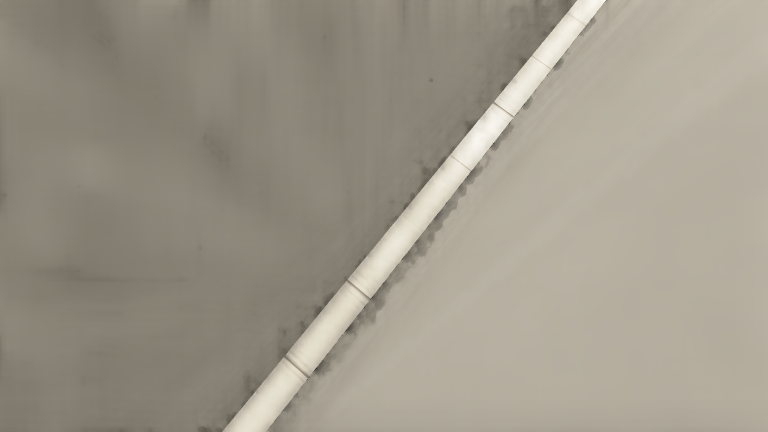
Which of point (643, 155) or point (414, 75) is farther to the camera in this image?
point (414, 75)

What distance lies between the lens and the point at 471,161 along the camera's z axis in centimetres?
116.7

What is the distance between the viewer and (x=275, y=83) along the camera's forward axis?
0.092 meters

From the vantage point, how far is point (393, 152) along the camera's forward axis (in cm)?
29.5

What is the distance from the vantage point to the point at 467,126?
3.002ft

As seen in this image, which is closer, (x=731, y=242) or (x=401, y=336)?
(x=731, y=242)

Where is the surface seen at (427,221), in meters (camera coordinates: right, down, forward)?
(0.156, 0.020, 1.100)

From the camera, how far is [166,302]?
0.410 feet

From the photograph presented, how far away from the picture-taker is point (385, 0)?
0.364ft

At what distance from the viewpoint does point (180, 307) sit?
0.454ft

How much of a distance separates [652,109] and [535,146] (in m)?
0.174

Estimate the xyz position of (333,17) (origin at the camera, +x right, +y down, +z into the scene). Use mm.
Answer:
(-15, -61, 94)

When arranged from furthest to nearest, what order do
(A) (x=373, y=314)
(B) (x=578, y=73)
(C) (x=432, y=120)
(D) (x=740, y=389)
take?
(A) (x=373, y=314), (B) (x=578, y=73), (C) (x=432, y=120), (D) (x=740, y=389)

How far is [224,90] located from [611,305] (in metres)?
0.101

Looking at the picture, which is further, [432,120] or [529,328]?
[432,120]

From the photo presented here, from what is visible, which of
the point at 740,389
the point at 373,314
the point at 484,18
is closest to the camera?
the point at 740,389

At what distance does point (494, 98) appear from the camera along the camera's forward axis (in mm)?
1115

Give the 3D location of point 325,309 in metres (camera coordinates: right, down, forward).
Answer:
(-0.192, 0.306, 1.006)

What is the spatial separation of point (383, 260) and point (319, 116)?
3.115ft

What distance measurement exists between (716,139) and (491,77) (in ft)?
1.861

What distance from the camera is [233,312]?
0.210m

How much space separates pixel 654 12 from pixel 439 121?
218 millimetres

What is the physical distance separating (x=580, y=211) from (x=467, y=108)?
0.526 m
